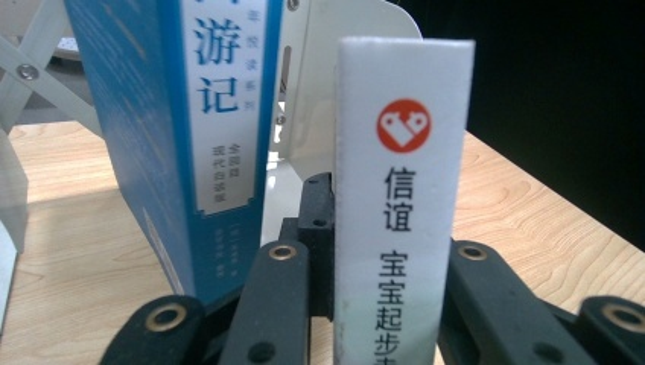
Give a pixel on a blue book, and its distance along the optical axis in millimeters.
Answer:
(189, 130), 87 millimeters

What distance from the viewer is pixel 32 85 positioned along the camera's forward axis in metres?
0.20

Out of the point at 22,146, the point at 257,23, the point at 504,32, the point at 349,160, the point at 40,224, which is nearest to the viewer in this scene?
the point at 349,160

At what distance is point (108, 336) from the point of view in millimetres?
184

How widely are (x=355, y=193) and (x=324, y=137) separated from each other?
214 millimetres

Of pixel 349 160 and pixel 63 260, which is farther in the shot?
pixel 63 260

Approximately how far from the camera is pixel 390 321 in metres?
0.06

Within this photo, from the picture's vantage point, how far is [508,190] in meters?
0.37

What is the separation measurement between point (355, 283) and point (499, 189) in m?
0.37

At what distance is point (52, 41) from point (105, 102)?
0.06m

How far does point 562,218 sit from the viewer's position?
1.156ft

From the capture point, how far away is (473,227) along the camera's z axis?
314 millimetres

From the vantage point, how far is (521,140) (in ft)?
2.98

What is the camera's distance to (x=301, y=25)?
0.26 m

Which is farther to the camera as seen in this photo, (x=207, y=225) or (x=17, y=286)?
(x=17, y=286)

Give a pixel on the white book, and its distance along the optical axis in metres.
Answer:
(396, 206), 0.055 metres

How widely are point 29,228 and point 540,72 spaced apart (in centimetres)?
106.2

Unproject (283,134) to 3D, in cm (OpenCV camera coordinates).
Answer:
(-3.8, -4.6, 31.7)

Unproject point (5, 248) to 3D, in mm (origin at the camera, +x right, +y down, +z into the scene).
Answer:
(-203, 42, 210)
